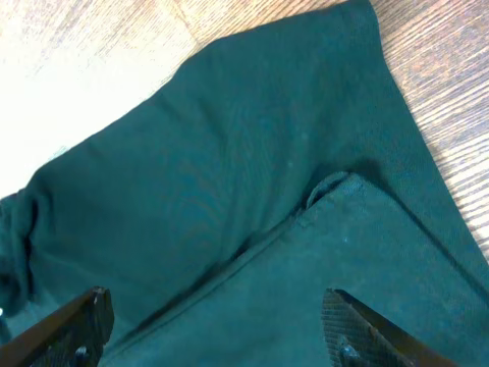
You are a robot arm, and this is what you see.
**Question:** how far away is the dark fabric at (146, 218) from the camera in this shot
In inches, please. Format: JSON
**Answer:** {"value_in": 11.6}

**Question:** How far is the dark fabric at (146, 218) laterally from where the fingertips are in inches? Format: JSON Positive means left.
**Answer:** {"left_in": 2.5}

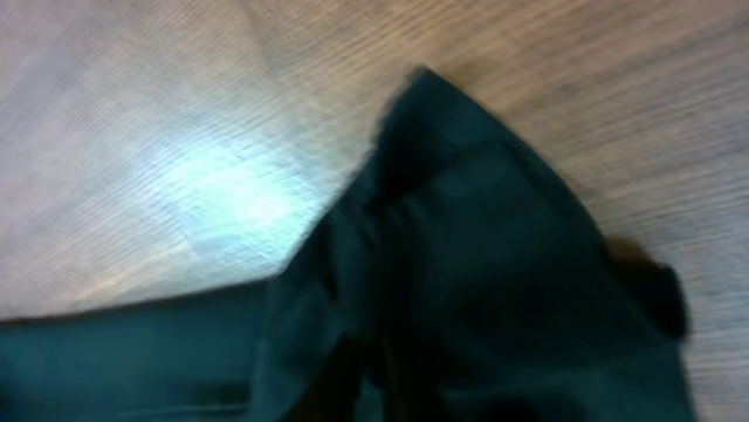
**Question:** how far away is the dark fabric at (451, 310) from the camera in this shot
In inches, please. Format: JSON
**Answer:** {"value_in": 4.8}

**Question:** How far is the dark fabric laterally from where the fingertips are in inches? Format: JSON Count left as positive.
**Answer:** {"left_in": -1.0}

